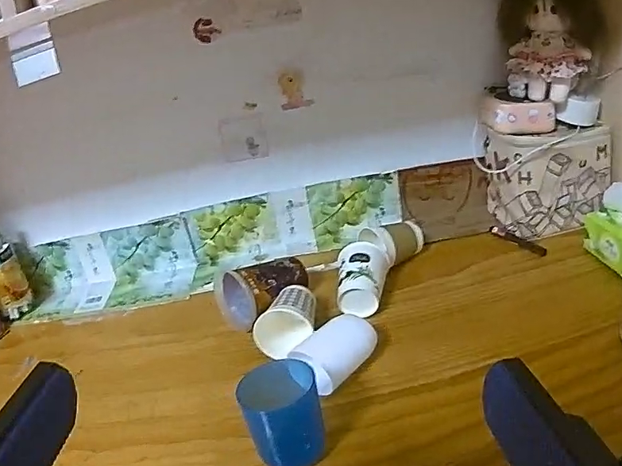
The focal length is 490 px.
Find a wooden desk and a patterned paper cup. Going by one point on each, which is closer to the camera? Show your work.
Wooden desk: at (132, 440), depth ≈ 48.1 cm
Patterned paper cup: at (287, 321), depth ≈ 55.8 cm
Comparison: 48.1 < 55.8
Answer: wooden desk
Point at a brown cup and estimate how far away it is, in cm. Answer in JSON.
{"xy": [255, 290], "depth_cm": 61.0}
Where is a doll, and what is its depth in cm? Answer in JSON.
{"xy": [547, 48], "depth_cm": 61.7}
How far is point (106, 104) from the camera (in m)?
0.721
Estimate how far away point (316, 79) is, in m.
0.722
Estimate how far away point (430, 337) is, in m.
0.551
